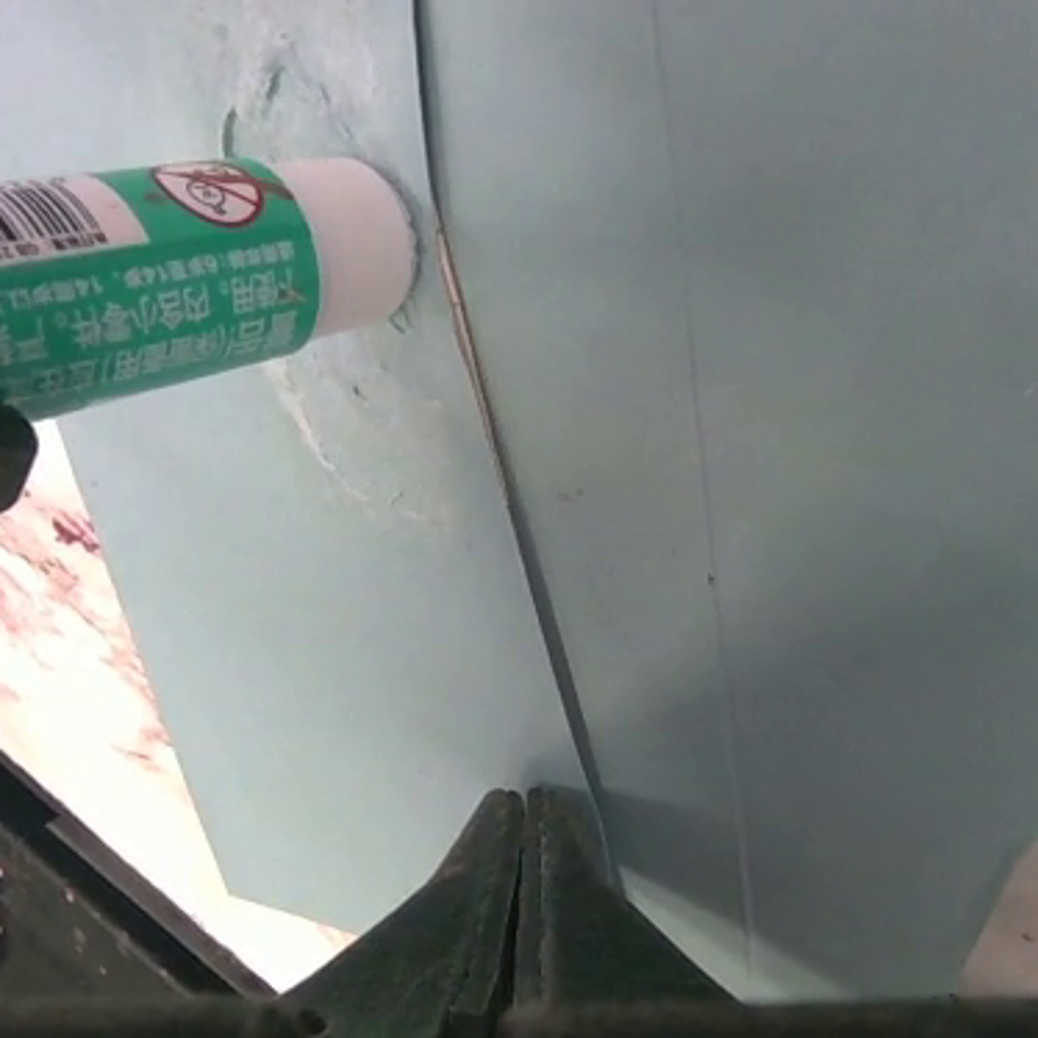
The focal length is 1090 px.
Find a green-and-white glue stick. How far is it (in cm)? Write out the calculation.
Pixel: (62, 292)
Endpoints: (44, 178), (68, 410)
Size in pixels = √((68 − 44)² + (410 − 178)²) = 233 px
True size ≈ 1.9 cm
Distance = focal length × true size / size in pixels = 1090 × 1.9 / 233 = 8.9 cm
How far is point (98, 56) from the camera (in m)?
0.132
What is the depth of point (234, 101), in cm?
12.5
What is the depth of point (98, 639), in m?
0.195
